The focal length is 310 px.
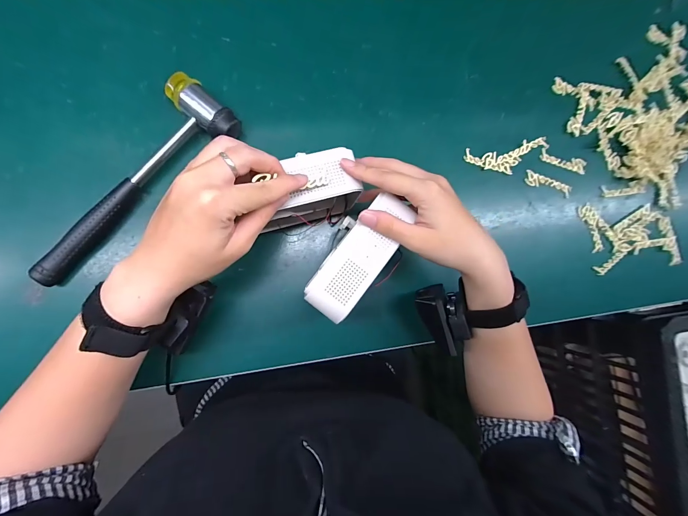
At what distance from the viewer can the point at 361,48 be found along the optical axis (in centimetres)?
38.0

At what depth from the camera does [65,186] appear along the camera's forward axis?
0.34 meters

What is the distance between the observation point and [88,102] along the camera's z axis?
33.8 centimetres

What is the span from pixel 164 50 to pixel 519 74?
437 mm

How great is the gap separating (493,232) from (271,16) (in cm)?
37.8

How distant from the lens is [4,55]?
1.073 ft

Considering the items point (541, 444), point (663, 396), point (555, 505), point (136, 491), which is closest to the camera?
point (136, 491)

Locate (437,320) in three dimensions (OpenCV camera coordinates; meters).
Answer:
(0.090, 0.060, 0.298)

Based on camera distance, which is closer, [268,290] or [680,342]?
[268,290]

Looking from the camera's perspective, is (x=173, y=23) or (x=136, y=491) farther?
(x=173, y=23)

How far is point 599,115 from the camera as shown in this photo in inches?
16.48

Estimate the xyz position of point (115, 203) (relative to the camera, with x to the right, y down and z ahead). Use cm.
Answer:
(-23.4, -5.6, 31.7)

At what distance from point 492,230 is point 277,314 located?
0.29 meters

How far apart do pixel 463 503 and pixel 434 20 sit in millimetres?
502

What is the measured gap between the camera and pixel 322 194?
0.27 metres

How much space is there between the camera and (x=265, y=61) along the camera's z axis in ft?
1.19

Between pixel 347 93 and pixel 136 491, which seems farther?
pixel 347 93

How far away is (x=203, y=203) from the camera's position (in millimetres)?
196

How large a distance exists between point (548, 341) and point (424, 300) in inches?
13.76

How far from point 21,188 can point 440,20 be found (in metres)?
0.53

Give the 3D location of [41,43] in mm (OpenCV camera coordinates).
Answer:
(-330, -234, 337)

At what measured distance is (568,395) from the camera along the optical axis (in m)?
0.50

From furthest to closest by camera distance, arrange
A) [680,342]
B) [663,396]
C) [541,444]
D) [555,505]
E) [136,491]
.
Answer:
[680,342] > [663,396] > [541,444] > [555,505] > [136,491]
